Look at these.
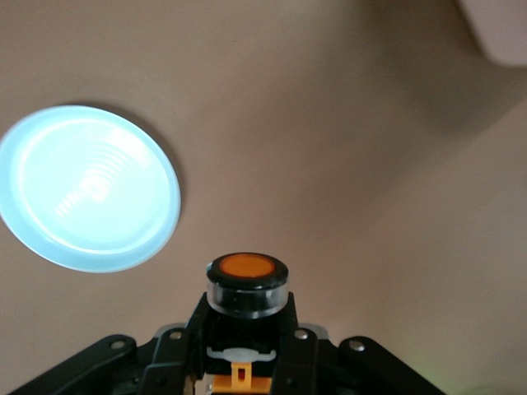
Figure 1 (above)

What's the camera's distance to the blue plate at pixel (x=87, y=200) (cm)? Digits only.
34.9
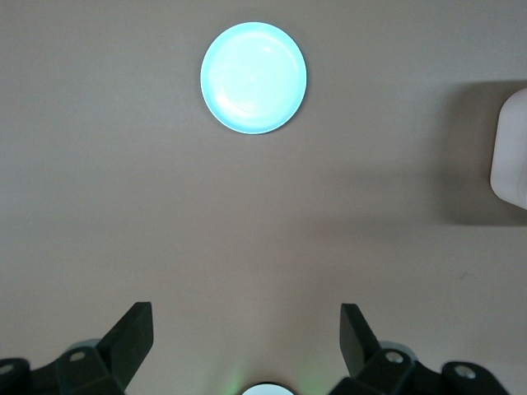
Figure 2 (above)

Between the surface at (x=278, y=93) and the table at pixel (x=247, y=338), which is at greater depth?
table at pixel (x=247, y=338)
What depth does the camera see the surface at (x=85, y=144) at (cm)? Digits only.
61.1
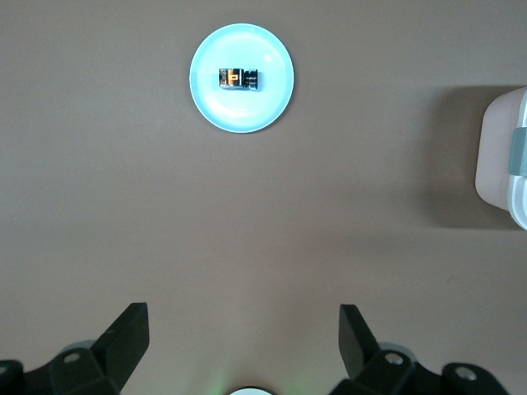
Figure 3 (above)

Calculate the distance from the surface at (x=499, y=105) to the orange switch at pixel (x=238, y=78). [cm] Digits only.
42.5
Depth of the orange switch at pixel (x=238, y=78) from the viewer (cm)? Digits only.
54.8
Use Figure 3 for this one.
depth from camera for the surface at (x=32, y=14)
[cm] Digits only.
59.0
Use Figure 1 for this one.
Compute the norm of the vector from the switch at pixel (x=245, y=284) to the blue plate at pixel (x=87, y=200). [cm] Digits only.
29.3
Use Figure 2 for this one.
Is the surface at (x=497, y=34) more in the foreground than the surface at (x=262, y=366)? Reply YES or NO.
YES
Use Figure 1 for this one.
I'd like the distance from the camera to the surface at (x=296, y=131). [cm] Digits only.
36.3
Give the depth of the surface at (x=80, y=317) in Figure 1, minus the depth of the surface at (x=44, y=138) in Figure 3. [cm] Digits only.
-22.4
